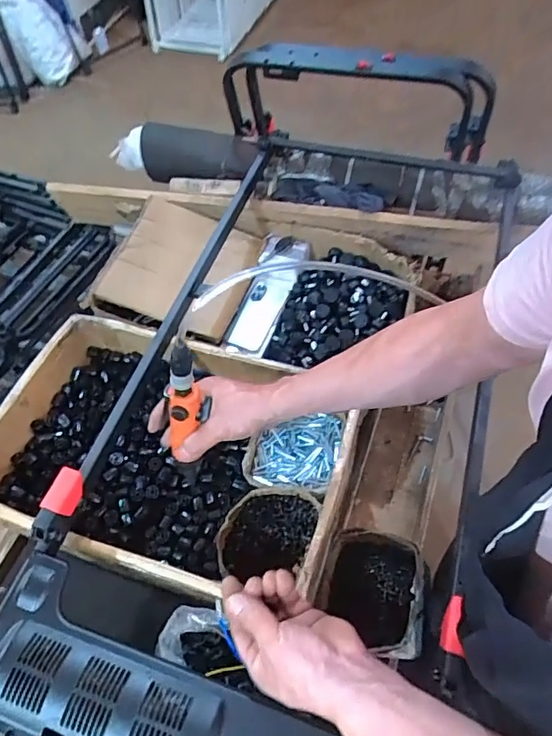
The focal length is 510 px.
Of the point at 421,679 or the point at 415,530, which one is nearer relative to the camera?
the point at 421,679

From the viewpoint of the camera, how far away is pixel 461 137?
3.172 feet

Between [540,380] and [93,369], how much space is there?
0.767 meters

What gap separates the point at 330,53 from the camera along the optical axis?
0.902 metres

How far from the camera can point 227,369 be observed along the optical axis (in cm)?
81.5

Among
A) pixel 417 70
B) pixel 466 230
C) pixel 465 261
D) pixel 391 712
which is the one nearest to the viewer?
pixel 391 712

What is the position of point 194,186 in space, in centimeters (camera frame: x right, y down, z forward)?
(-18.6, -41.3, 115.9)

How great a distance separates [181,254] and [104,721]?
803 mm

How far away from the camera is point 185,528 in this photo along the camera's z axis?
79.5cm

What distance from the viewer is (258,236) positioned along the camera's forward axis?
1055mm

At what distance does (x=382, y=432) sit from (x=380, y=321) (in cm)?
20.3

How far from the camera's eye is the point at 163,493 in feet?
2.699

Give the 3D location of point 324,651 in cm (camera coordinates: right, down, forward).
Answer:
(4.2, 24.6, 44.1)

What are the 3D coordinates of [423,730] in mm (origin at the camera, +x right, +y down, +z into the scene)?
(113, 277, 389)

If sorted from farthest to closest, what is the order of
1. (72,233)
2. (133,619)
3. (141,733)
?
(72,233) > (133,619) > (141,733)

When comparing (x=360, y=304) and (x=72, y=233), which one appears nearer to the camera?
(x=360, y=304)

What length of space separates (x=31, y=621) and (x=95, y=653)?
0.270 feet

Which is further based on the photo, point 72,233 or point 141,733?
point 72,233

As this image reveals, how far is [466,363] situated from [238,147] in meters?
0.788

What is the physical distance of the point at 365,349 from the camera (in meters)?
0.577

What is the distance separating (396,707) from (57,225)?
6.186ft

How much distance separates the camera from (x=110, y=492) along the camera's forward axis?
800mm

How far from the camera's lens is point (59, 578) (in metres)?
0.587
